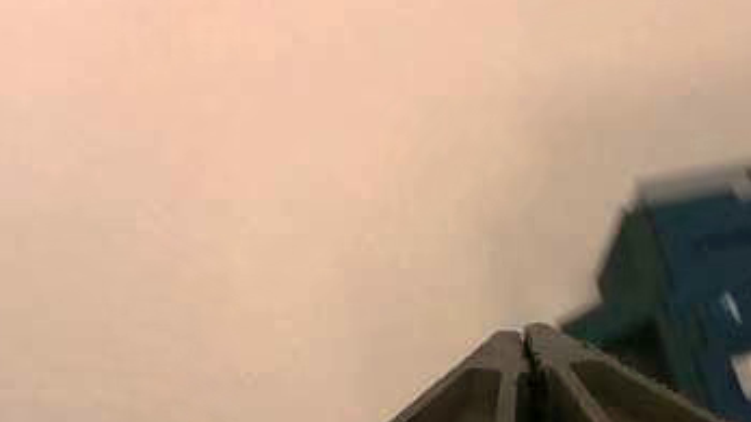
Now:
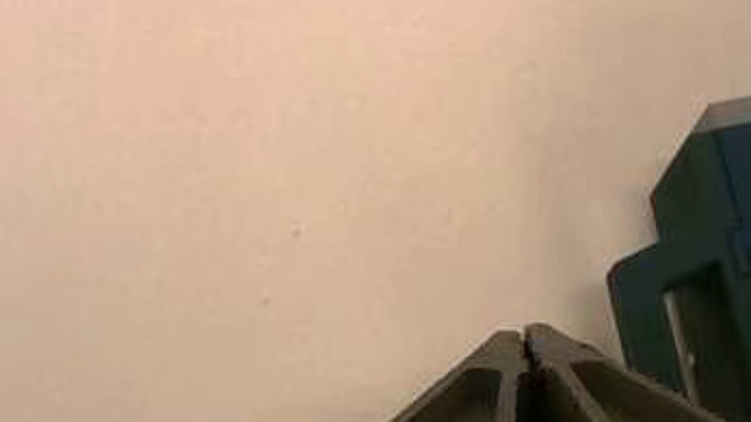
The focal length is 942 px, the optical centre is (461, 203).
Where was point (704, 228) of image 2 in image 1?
[640, 290]
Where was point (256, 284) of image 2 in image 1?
[231, 365]
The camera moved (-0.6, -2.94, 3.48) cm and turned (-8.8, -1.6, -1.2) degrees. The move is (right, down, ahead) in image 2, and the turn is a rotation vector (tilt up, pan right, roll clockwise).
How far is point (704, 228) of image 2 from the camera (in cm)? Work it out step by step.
In image 1: (640, 290)
Lens distortion: small
With the camera's turn undone = (640, 290) rotated by (8.8, 1.6, 1.2) degrees = (667, 149)
Parallax in y = 149 - 228 = -79 px
Pixels from centre = 149 - 203 = -54 px
Depth = (focal length * move down - pixels from centre * move ahead) / parallax = (942 * (-2.94) - (-54) * 3.48) / (-79) = (-2769.48 - (-187.92)) / (-79) = -2581.56 / (-79) = 32.7 cm
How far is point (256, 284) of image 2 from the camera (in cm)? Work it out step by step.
In image 1: (231, 365)
Lens distortion: small
With the camera's turn undone = (231, 365) rotated by (8.8, 1.6, 1.2) degrees = (260, 214)
Parallax in y = 214 - 284 = -70 px
Pixels from centre = 214 - 203 = 11 px
Depth = (focal length * move down - pixels from centre * move ahead) / parallax = (942 * (-2.94) - 11 * 3.48) / (-70) = (-2769.48 - 38.28) / (-70) = -2807.76 / (-70) = 40.1 cm
